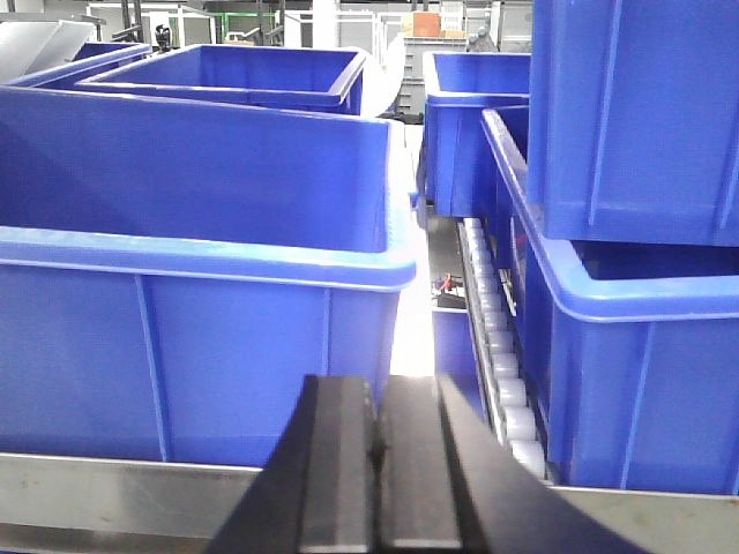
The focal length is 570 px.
Prompt: Estimate the distance that separates the spot at column 562, row 130 and the spot at column 39, row 502.
(a) 41 centimetres
(b) 29 centimetres
Response: a

Prompt: Is the spot at column 192, row 139 farther from the camera than the spot at column 562, row 130?
(a) No
(b) Yes
Response: b

Prompt: depth of the spot at column 316, row 300
(a) 16 centimetres
(b) 61 centimetres
(c) 118 centimetres
(d) 31 centimetres
Response: d

